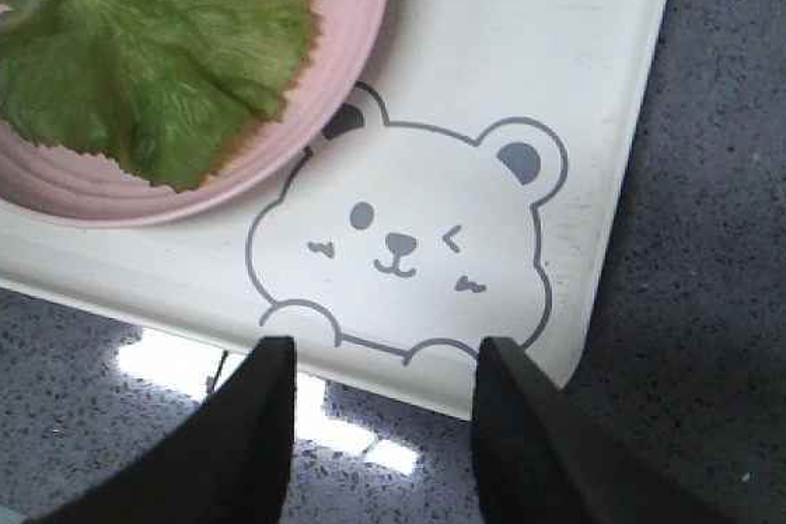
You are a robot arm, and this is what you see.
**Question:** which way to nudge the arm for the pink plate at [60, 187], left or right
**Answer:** left

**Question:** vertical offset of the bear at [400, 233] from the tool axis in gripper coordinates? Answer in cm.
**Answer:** down: 2.9 centimeters

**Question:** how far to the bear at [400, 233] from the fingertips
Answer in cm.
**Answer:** about 13.9 centimeters

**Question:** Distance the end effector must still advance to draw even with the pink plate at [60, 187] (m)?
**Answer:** about 0.151 meters

